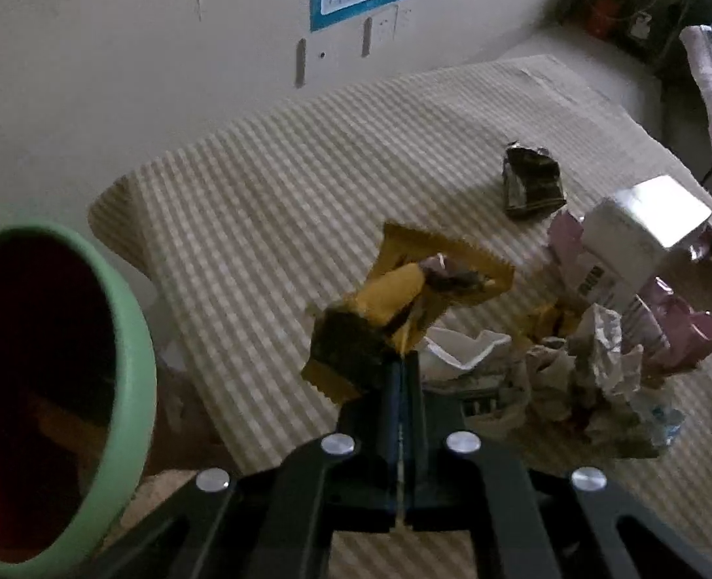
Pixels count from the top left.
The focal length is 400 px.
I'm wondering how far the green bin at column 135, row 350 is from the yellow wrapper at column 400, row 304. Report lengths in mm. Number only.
159

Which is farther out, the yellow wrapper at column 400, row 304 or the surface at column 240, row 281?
surface at column 240, row 281

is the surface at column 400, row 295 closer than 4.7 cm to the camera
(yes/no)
no

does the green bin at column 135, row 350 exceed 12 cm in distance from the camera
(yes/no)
yes

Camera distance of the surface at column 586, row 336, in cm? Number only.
15.8

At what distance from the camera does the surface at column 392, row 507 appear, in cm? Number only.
6.8

